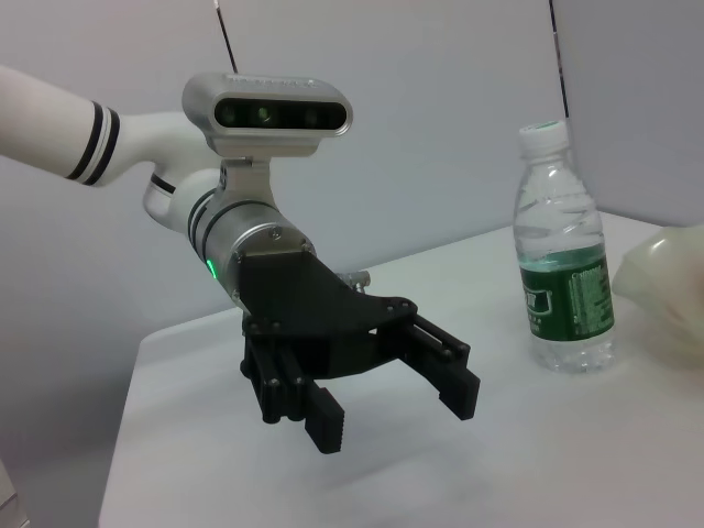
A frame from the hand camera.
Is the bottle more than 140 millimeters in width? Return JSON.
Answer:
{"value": false}
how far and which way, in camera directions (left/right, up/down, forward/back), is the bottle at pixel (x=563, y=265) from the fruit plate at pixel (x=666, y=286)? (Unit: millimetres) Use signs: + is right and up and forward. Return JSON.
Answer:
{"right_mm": -99, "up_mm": 16, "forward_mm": -65}
